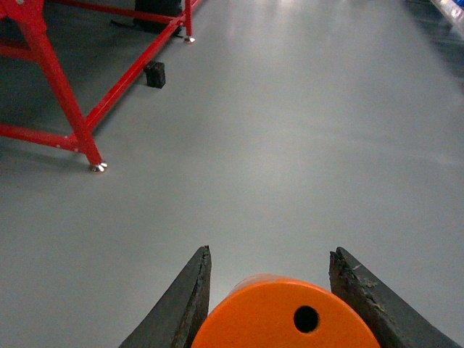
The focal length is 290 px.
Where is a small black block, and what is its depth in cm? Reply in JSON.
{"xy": [154, 69], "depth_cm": 171.3}
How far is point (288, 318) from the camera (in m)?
0.065
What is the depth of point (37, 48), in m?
0.868
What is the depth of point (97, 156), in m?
1.285
